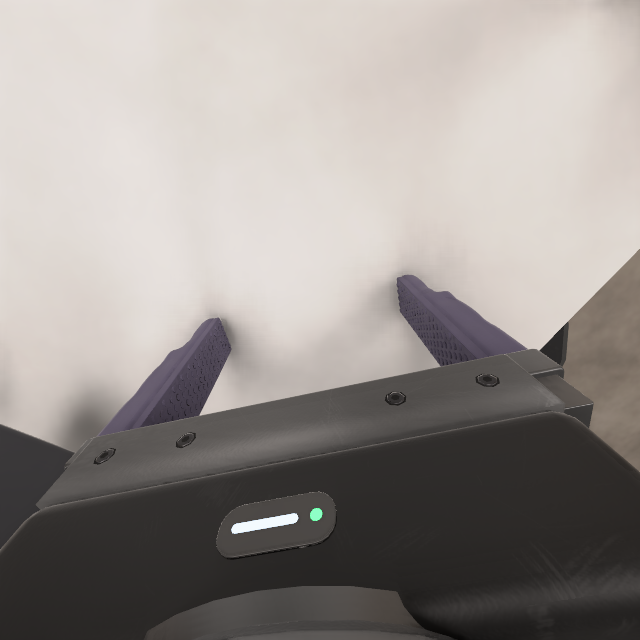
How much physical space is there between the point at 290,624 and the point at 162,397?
0.328 feet

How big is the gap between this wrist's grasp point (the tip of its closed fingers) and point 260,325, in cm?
3.4

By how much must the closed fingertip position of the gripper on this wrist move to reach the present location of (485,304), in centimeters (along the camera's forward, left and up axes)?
(0.2, -11.1, 0.7)

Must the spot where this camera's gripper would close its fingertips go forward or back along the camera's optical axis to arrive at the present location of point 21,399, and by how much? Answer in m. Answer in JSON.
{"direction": "forward", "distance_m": 0.024}

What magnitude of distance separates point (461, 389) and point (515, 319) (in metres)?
0.16

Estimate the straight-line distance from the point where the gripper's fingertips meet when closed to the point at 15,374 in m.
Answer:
0.21

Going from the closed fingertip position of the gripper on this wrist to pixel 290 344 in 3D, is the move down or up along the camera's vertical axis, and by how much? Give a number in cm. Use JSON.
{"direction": "down", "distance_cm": 2.0}

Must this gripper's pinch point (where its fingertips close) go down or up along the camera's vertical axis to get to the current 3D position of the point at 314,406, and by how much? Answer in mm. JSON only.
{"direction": "down", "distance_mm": 24}

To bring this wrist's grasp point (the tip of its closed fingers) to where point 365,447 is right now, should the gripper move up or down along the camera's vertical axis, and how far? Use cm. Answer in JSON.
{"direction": "down", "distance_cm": 2.8}

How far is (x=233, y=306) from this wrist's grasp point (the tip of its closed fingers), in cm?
4.9

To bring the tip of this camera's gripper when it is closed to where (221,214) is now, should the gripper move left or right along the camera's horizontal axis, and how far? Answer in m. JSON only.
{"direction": "left", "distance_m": 0.049}

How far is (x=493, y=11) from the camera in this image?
0.442ft

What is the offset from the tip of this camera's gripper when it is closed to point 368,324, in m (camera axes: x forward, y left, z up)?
(0.006, -0.037, -0.006)

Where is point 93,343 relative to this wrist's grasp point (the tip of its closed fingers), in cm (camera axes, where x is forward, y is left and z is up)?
(0.8, 14.3, -1.9)

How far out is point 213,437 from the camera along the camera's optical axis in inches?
2.72

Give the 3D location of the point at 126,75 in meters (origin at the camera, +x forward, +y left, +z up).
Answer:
(0.142, 0.093, 0.117)

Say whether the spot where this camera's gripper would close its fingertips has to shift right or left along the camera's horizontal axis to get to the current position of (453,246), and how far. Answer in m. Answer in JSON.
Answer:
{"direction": "right", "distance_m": 0.084}

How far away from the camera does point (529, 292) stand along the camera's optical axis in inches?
7.28

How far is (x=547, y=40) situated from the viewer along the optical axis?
0.14m

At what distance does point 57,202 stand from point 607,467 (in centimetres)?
23.7
